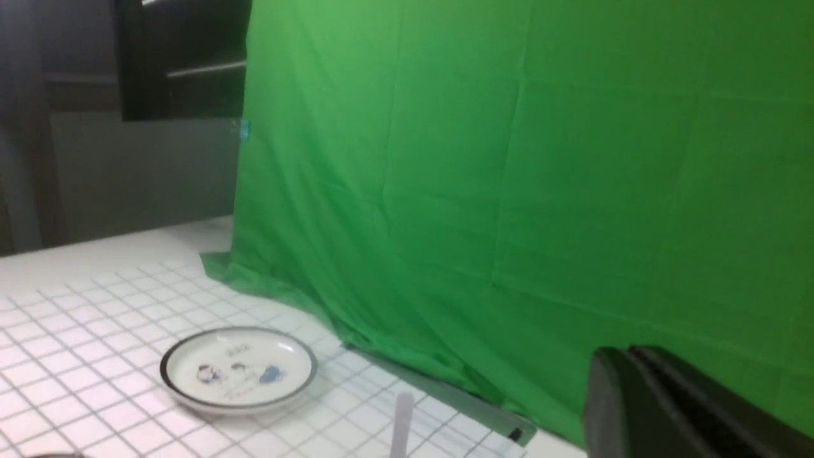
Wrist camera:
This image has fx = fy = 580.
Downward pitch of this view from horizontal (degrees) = 18°
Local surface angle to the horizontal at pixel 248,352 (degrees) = 3°
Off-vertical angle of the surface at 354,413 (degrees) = 90°
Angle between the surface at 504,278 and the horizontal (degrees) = 87°
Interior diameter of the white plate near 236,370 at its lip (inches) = 7 in
